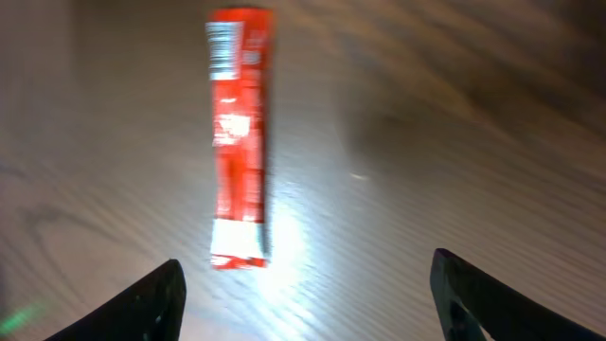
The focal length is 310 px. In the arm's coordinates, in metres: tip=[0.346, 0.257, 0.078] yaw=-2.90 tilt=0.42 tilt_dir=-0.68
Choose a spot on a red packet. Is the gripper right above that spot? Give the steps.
Red packet: pixel (240, 26)
Spot straight below the gripper: (339, 215)
Error right in the picture: about -0.054 m
Error up in the picture: about 0.105 m
Picture right, in the arm's axes = (cos(yaw), sin(yaw)) = (cos(-2.90), sin(-2.90)) = (-0.971, -0.239)
Picture up, in the arm's axes = (-sin(yaw), cos(yaw)) = (0.239, -0.971)
Move = error right * picture right + error up * picture up = -0.054 * (-0.971, -0.239) + 0.105 * (0.239, -0.971) = (0.078, -0.089) m
Target = tip + move = (0.346, 0.257) + (0.078, -0.089) = (0.424, 0.168) m
Distance to move = sqrt(0.078^2 + (-0.089)^2) = 0.118 m
Lined up (within 0.02 m)? 0.118 >= 0.02, so no
